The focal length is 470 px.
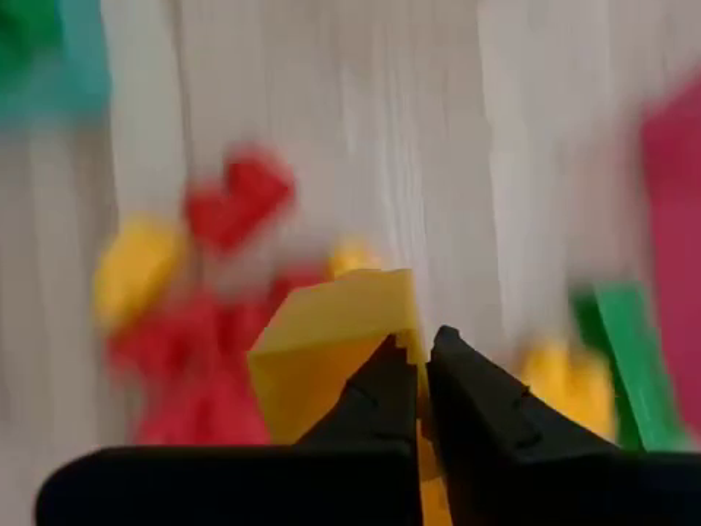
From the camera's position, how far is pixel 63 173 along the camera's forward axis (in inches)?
11.29

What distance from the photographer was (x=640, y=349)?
290 millimetres

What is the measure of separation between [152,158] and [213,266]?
0.07 metres

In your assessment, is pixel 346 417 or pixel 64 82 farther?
pixel 64 82

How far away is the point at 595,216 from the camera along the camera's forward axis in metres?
0.31

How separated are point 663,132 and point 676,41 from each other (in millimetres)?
74

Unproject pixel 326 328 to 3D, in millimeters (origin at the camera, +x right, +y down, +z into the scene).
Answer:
(-5, 14, 102)

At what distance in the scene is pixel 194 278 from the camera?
29.3 centimetres

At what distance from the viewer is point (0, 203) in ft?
0.93

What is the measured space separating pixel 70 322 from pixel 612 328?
0.33m

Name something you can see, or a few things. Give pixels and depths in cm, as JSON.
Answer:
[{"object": "yellow block", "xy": [333, 357], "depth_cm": 9.4}]

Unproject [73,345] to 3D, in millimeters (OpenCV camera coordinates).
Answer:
(-163, 49, 288)

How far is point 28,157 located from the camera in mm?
285

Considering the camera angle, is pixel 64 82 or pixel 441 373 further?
pixel 64 82

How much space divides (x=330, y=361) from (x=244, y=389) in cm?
18.8

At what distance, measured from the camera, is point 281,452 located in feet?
0.12

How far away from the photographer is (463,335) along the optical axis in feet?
1.01
